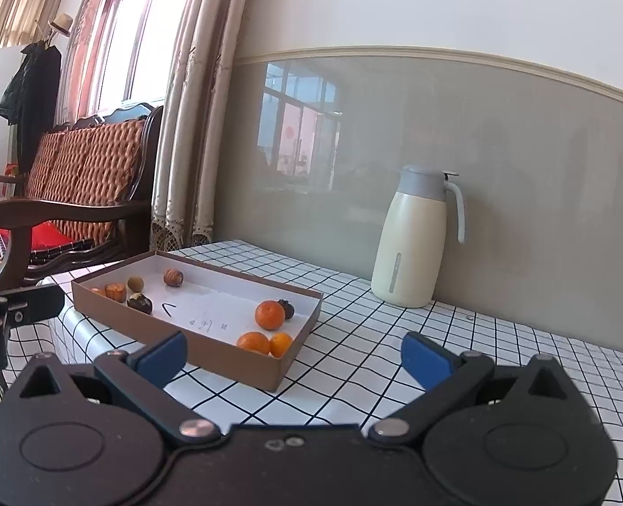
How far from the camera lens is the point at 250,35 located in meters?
0.88

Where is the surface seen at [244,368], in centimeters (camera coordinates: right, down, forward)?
(-7.3, 12.6, 34.1)

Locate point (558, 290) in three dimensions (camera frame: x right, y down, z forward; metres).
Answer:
(0.545, 0.081, 0.576)

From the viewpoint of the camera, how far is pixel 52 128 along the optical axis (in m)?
1.66

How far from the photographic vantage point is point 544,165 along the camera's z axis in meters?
0.56

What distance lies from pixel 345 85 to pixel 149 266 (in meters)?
0.62

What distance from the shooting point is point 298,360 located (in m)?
0.42

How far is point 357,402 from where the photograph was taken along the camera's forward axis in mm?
345

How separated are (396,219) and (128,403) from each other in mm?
615

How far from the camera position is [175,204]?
35.17 inches

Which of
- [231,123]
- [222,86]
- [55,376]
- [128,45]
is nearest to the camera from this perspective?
[55,376]

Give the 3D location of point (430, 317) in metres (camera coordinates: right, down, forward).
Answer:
(0.234, 0.126, 0.612)

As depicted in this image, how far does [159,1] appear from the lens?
121.7 cm

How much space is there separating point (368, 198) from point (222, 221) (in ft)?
1.56

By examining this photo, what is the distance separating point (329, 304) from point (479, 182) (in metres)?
0.42

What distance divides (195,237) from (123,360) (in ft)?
3.02

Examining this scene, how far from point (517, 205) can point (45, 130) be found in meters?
2.62

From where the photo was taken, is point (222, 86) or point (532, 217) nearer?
point (532, 217)

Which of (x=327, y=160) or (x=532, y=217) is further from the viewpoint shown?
(x=327, y=160)

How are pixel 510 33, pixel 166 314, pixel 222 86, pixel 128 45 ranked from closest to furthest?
pixel 166 314
pixel 510 33
pixel 222 86
pixel 128 45

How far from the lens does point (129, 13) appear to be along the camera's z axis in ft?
4.61

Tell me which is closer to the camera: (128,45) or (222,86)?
(222,86)

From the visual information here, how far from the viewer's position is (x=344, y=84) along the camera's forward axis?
0.76 m
